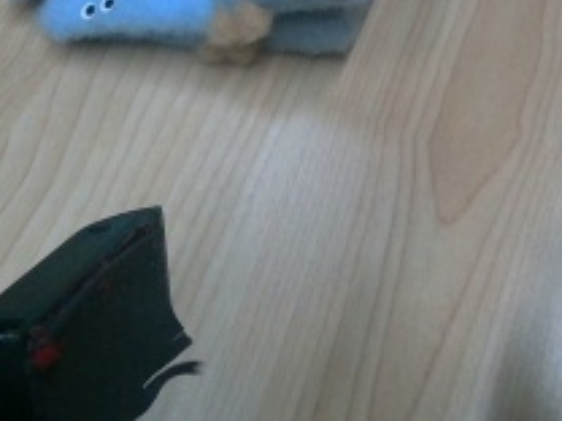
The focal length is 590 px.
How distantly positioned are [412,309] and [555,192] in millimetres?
48

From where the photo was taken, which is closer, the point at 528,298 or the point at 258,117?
the point at 528,298

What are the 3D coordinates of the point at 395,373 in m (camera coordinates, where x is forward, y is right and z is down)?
(0.131, 0.026, 0.037)

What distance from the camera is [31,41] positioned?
0.203 metres

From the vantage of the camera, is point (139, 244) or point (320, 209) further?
point (320, 209)

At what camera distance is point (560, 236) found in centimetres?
13.7

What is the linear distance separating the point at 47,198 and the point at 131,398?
0.105m

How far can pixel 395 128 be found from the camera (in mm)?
161

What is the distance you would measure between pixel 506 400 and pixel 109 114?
0.445ft

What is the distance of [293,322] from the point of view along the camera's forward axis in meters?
0.142

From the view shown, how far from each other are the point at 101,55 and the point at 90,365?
5.66 inches

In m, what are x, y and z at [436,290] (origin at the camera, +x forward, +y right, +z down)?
(0.138, 0.038, 0.019)

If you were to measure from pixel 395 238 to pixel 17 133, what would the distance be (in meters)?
0.118

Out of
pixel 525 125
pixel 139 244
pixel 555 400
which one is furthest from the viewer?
pixel 525 125

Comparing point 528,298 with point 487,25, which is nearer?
point 528,298

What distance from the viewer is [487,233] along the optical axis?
0.464ft

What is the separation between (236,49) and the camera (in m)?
0.173

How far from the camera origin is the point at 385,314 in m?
0.138

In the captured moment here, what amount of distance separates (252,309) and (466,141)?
0.072 meters

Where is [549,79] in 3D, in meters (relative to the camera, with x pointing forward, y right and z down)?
(0.158, 0.076, -0.037)

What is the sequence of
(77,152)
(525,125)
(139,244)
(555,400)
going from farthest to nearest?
(77,152) → (525,125) → (555,400) → (139,244)

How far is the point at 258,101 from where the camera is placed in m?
0.174

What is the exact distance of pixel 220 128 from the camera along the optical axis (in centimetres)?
17.2
